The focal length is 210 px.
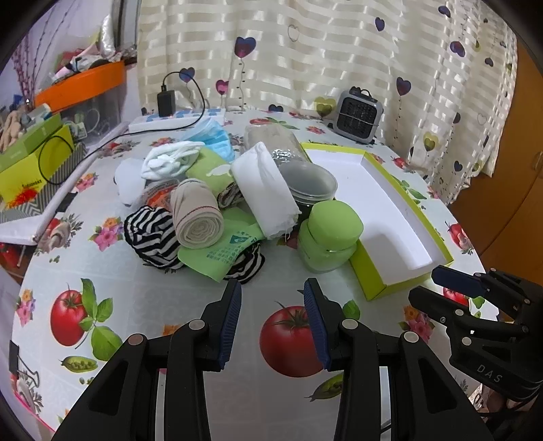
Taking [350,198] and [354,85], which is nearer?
[350,198]

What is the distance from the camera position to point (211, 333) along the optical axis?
75 millimetres

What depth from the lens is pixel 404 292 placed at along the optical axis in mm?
205

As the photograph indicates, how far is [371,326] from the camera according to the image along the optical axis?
176 millimetres

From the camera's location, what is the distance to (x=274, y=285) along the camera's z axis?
19.8 cm

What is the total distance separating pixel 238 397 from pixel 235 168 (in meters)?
0.226

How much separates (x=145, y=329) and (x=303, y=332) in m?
0.144

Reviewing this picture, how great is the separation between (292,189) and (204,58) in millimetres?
513

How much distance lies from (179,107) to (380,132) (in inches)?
26.99

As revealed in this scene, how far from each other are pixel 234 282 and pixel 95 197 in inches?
12.15

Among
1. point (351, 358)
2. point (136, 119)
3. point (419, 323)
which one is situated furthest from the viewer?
point (136, 119)

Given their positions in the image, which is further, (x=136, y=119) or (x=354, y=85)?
(x=354, y=85)

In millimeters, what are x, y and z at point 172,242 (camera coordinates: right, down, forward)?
(-96, 11, 188)

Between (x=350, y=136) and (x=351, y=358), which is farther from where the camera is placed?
(x=350, y=136)

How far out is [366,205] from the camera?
30.2 cm

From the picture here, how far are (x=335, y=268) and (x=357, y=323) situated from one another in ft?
0.456

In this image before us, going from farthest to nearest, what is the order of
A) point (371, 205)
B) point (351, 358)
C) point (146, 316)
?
1. point (371, 205)
2. point (146, 316)
3. point (351, 358)

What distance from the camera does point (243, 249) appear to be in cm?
19.5

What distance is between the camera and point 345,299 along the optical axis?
0.640 ft

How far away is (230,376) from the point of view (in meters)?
0.136

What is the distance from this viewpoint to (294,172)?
22.7 cm

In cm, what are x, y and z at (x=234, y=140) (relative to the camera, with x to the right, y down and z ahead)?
(-7.4, -18.5, 39.7)

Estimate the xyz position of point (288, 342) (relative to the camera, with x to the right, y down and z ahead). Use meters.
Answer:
(0.015, 0.096, 0.162)
